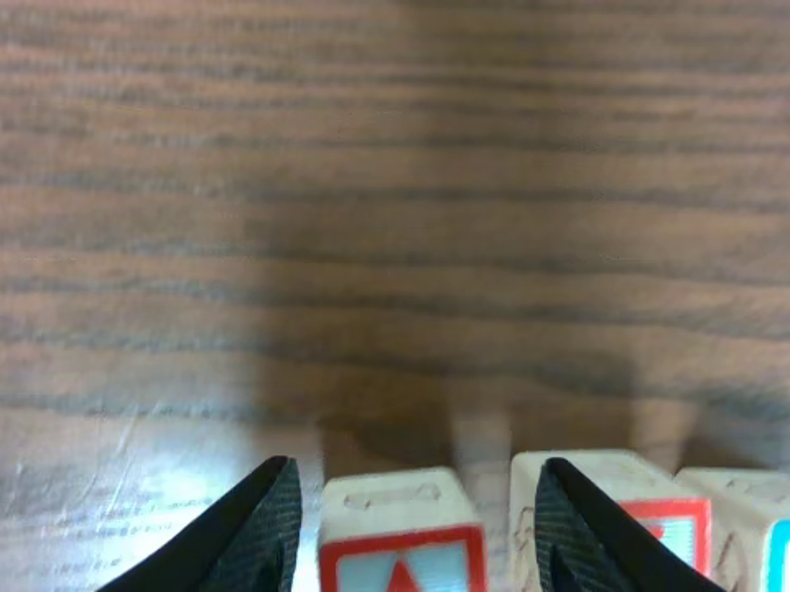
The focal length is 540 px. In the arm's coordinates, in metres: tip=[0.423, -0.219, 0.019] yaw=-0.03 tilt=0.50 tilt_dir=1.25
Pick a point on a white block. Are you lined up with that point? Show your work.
White block: pixel (400, 535)
Where the gripper would land: (392, 447)
Error right in the picture ≈ -0.003 m
Error up in the picture ≈ -0.007 m
Picture right, in the arm's axes = (cos(yaw), sin(yaw)) = (cos(-0.03), sin(-0.03)) = (1.000, -0.030)
Picture up, in the arm's axes = (-sin(yaw), cos(yaw)) = (0.030, 1.000)
Move = error right × picture right + error up × picture up = -0.003 × (1.000, -0.030) + (-0.007) × (0.030, 1.000) = (-0.003, -0.007) m
Goal = tip + move = (0.423, -0.219) + (-0.003, -0.007) = (0.420, -0.226) m
Distance to move = √((-0.003)² + (-0.007)²) = 0.008 m
Lined up (within 0.02 m)? 0.008 < 0.02, so yes
